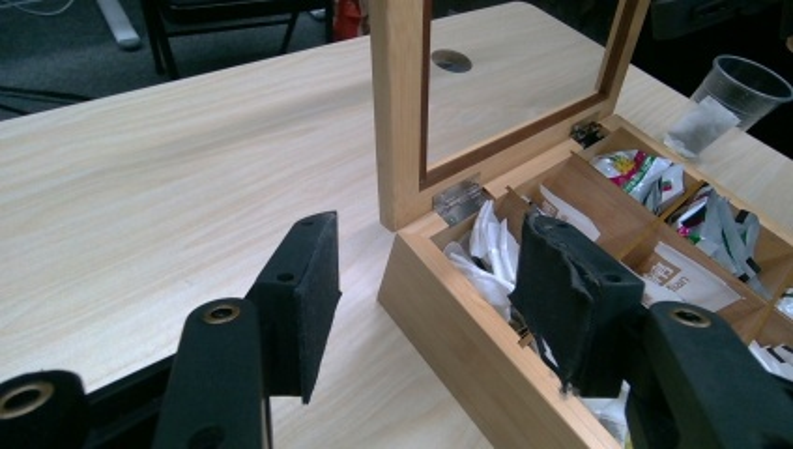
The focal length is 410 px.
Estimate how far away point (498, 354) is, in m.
0.18
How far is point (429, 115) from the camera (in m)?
0.21
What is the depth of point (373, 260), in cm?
28.6
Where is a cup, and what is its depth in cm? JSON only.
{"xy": [741, 90], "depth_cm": 35.1}
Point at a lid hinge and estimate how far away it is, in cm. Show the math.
Position in the image: (459, 201)
Edge pixels: (451, 187), (468, 216)
Apparent span = √((468 - 451)² + (216 - 187)²) = 34 px
True span ≈ 1.9 cm
Depth = focal length · true span / apparent span = 410 · 1.9 / 34 = 22.9 cm
